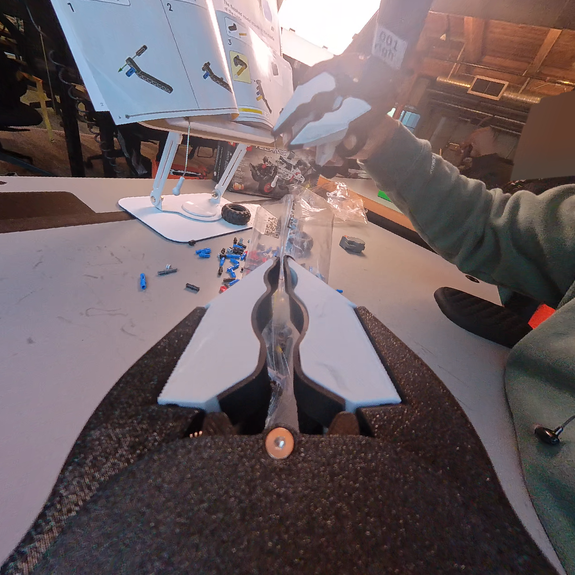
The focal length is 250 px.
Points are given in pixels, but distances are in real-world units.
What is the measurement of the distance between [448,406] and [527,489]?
0.884 ft

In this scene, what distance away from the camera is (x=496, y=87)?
4751 mm

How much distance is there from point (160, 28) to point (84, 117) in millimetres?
2031

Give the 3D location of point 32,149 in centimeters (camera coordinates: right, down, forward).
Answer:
(-227.1, -123.4, 219.2)

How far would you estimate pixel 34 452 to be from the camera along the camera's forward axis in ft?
0.473

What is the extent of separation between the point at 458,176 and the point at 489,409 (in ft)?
1.023

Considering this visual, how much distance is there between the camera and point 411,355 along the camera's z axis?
7.8 cm

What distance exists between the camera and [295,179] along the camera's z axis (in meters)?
0.703

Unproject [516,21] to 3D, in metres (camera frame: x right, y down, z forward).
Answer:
(2.583, -3.003, 2.792)

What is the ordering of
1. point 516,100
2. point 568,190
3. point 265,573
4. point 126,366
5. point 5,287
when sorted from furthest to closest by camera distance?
1. point 516,100
2. point 568,190
3. point 5,287
4. point 126,366
5. point 265,573

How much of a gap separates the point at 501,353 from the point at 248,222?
1.616ft

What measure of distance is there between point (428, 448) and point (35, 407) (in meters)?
0.227

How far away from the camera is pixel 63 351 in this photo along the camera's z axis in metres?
0.195

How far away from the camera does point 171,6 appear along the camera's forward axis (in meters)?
0.265

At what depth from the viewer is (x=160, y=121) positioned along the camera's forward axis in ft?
0.950

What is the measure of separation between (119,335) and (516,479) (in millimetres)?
378

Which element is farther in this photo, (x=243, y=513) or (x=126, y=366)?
(x=126, y=366)

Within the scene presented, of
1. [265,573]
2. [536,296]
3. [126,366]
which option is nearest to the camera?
[265,573]

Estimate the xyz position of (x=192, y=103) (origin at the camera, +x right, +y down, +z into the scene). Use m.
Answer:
(-0.111, -0.215, 0.289)

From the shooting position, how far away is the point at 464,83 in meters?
4.896

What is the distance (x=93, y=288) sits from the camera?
0.836 ft

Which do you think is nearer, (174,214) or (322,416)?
(322,416)

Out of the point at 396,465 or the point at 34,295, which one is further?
the point at 34,295
